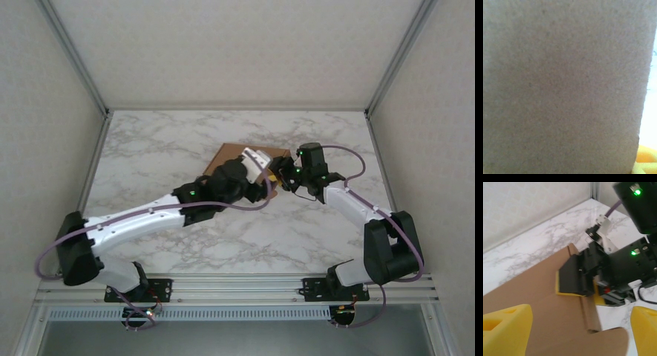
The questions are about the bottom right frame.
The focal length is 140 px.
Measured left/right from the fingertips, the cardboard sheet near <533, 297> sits 8.5 cm left.
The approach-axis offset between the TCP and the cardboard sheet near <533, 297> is 12.2 cm.
